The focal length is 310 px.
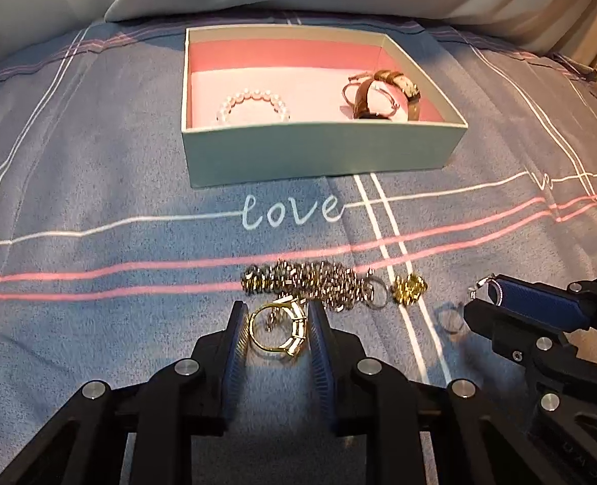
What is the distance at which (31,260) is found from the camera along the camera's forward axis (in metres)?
0.147

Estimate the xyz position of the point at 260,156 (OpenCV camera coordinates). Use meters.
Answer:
(-0.023, -0.051, 0.180)

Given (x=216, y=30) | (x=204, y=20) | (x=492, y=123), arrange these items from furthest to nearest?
(x=204, y=20), (x=492, y=123), (x=216, y=30)

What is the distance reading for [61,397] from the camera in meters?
0.108

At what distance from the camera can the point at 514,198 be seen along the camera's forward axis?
0.711ft

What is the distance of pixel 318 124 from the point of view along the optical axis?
0.168 metres

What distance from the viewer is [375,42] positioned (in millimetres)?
266

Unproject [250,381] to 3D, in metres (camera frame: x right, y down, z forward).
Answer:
(-0.021, 0.065, 0.133)

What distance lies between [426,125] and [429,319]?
4.90 inches

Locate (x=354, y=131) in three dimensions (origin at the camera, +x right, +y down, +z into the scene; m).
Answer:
(0.034, -0.067, 0.178)

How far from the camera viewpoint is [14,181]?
0.579 feet

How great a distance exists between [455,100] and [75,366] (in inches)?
15.84

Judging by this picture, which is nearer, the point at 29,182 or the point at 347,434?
the point at 347,434

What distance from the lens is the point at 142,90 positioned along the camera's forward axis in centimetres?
23.9

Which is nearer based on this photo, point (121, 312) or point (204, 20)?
point (121, 312)

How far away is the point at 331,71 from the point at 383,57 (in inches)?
2.31

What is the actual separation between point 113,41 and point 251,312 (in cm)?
40.3

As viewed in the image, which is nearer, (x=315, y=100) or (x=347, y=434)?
(x=347, y=434)

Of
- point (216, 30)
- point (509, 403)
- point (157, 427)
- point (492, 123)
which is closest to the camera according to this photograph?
point (157, 427)

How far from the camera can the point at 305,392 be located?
13.4cm

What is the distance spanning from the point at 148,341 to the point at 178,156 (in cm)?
12.7

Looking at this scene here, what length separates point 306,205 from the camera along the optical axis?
19.7 cm

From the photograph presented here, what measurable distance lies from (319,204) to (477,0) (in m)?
0.482
